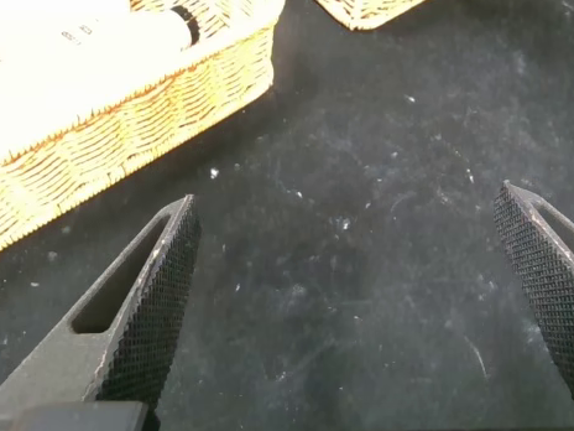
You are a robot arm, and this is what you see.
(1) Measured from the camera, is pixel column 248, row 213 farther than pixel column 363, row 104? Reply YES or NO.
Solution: NO
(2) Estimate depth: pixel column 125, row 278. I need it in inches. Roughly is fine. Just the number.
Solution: 4
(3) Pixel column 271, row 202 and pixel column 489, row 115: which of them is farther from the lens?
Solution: pixel column 489, row 115
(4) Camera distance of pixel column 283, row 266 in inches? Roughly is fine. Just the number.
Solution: 9
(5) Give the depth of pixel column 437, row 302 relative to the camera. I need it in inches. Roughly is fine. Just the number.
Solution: 9
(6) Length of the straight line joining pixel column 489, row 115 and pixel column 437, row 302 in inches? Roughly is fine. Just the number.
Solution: 6
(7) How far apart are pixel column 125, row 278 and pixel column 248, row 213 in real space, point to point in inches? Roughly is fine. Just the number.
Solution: 6
